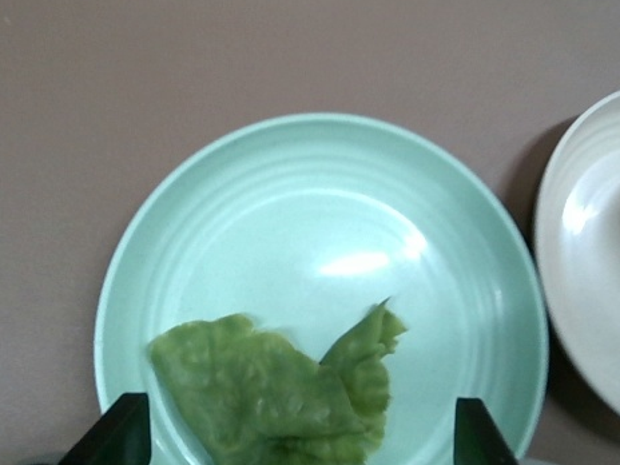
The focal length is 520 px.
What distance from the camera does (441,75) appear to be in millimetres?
301

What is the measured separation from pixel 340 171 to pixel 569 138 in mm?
131

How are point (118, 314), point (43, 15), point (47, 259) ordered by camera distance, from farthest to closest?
point (43, 15) → point (47, 259) → point (118, 314)

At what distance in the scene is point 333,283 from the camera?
0.825 ft

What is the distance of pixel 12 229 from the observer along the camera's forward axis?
0.240 m

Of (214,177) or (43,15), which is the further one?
(43,15)

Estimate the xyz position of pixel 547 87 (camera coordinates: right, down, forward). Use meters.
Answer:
(0.148, -0.091, 0.314)

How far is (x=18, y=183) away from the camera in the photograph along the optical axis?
0.244 meters

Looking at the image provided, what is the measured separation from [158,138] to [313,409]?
0.150 m

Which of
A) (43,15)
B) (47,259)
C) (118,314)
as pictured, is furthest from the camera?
(43,15)

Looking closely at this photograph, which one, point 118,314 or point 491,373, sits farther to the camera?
point 491,373

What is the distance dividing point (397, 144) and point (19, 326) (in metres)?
0.194

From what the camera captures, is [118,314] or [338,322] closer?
[118,314]

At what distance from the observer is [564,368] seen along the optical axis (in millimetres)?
268

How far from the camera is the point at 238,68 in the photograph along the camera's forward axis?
27.6 centimetres

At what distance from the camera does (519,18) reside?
32.0cm

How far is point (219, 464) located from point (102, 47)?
8.16 inches

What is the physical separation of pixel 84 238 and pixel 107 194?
23 mm

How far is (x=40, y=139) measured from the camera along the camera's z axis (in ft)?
0.821

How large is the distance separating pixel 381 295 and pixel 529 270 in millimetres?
76

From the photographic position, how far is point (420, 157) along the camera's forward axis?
26.2 cm

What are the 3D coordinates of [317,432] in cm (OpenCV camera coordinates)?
(0.3, 8.4, 21.8)

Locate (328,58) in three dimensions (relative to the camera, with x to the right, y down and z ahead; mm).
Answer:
(10, -98, 288)
